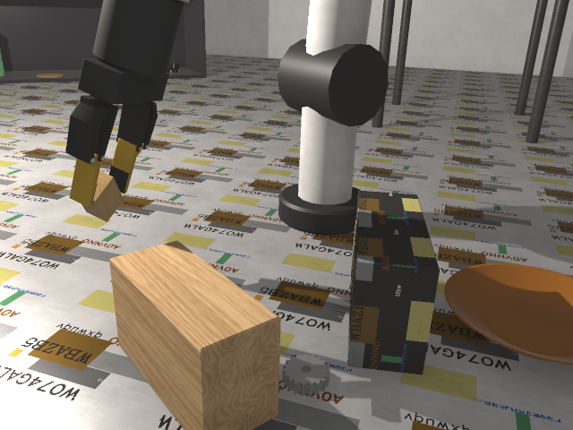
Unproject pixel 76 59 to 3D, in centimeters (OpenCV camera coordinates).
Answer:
(-89.4, -66.1, 216.1)

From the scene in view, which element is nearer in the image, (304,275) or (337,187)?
(304,275)

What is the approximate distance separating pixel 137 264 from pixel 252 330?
130mm

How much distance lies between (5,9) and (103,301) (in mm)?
1943

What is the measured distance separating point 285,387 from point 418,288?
135 mm

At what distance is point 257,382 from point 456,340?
219 mm

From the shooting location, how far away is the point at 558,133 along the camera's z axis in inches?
52.78

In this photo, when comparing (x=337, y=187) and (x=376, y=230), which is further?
(x=337, y=187)

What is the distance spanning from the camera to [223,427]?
350 mm

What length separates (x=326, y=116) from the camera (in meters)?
0.654

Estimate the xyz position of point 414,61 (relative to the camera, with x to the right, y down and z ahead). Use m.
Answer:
(0.708, -0.852, 2.815)

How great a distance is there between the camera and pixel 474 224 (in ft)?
2.454

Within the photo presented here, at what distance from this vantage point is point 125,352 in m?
0.445

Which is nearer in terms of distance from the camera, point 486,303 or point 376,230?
point 376,230

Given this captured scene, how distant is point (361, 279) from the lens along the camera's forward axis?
407 mm

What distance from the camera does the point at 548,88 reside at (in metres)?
1.183

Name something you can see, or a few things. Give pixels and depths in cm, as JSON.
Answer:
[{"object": "gear", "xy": [305, 374], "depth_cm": 41.4}, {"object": "box", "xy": [390, 284], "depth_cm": 40.5}]

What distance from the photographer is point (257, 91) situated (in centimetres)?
184.5
